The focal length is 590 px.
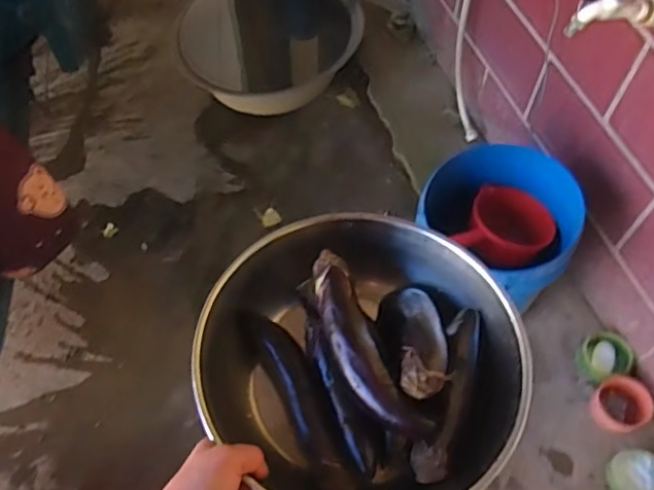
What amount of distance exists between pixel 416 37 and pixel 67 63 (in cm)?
112.8

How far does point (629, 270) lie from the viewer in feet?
4.375

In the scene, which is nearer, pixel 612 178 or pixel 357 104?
pixel 612 178

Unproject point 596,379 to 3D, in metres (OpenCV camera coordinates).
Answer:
(0.603, 0.305, 1.392)

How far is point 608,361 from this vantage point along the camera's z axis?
4.610 feet

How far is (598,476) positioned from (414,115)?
3.850ft

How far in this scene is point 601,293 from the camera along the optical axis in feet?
4.789

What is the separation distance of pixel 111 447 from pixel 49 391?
22.6 cm

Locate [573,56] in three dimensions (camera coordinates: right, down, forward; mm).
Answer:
(502, -388, 1300)

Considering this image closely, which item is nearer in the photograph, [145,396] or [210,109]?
[145,396]

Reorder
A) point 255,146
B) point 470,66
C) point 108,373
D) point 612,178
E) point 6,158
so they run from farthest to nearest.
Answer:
point 255,146 > point 470,66 > point 108,373 > point 612,178 > point 6,158

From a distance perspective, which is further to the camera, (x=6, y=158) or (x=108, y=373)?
(x=108, y=373)

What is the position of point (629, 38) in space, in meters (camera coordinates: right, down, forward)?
(0.544, -0.373, 1.154)

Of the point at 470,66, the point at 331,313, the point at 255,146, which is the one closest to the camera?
the point at 331,313

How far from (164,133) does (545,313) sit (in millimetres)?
1254

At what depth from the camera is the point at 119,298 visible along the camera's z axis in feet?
5.317

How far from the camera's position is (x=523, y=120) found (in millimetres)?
1609

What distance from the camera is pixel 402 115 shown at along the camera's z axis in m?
1.997

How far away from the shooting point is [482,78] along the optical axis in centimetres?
170.5

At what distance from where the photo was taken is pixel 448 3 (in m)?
1.787

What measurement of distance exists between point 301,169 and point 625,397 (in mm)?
1047

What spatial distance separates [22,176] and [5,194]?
46 millimetres

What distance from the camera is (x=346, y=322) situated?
0.583 meters
